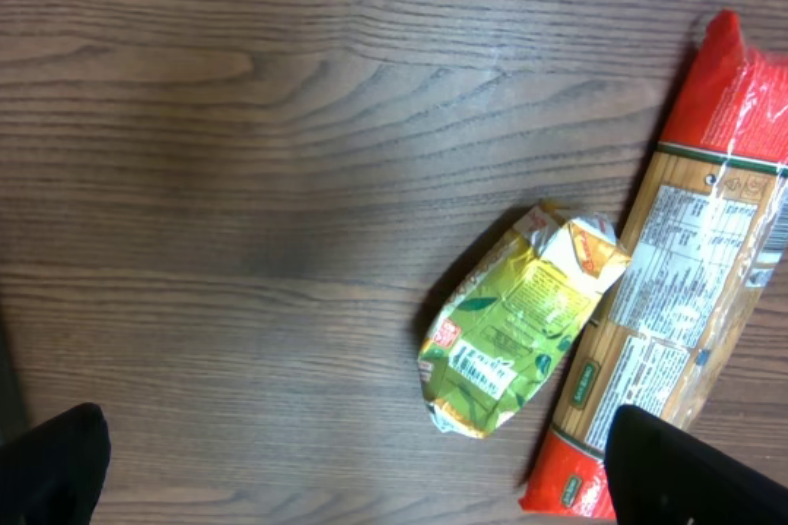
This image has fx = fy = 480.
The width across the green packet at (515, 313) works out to 6 cm.
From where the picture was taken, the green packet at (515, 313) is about 24 cm away.
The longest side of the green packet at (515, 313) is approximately 14 cm.
